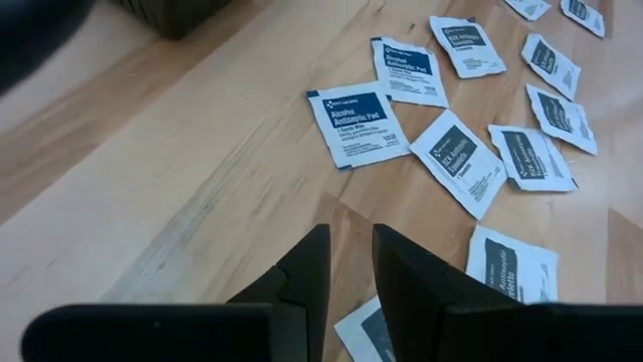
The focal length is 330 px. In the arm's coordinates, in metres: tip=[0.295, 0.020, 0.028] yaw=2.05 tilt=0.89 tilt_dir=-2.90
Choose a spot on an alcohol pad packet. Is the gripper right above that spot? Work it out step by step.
Alcohol pad packet: pixel (365, 137)
Spot straight below the gripper: (322, 270)
Gap right in the image ≈ 0.024 m
Gap up in the image ≈ 0.074 m
Image right, in the arm's axes = (cos(yaw), sin(yaw)) = (cos(2.05), sin(2.05)) = (-0.461, 0.887)
Image up, in the arm's axes = (-sin(yaw), cos(yaw)) = (-0.887, -0.461)
Move = gap right × image right + gap up × image up = 0.024 × (-0.461, 0.887) + 0.074 × (-0.887, -0.461) = (-0.077, -0.013) m
New position = tip + move = (0.295, 0.020) + (-0.077, -0.013) = (0.218, 0.007) m
Length of the move = √((-0.077)² + (-0.013)²) = 0.078 m
Lined up (within 0.02 m)? 0.078 ≥ 0.02, so no
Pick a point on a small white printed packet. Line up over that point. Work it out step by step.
Small white printed packet: pixel (553, 65)
Spot straight below the gripper: (322, 270)
Gap right in the image ≈ 0.201 m
Gap up in the image ≈ 0.184 m
Image right, in the arm's axes = (cos(yaw), sin(yaw)) = (cos(2.05), sin(2.05)) = (-0.461, 0.887)
Image up, in the arm's axes = (-sin(yaw), cos(yaw)) = (-0.887, -0.461)
Move = gap right × image right + gap up × image up = 0.201 × (-0.461, 0.887) + 0.184 × (-0.887, -0.461) = (-0.256, 0.093) m
New position = tip + move = (0.295, 0.020) + (-0.256, 0.093) = (0.039, 0.113) m
Length of the move = √((-0.256)² + 0.093²) = 0.272 m
Lined up already (within 0.02 m)? 0.272 ≥ 0.02, so no
